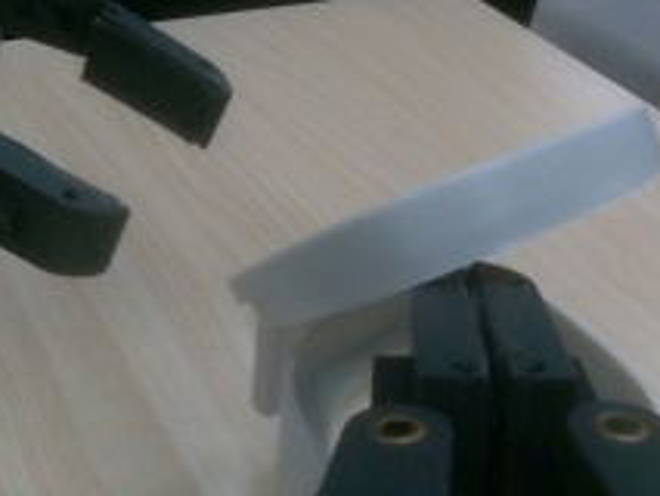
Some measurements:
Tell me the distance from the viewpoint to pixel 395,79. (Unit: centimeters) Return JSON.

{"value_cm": 47.0}

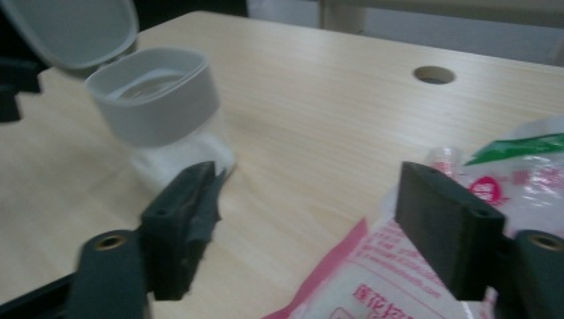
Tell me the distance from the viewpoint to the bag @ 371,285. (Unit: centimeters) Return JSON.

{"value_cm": 13.4}

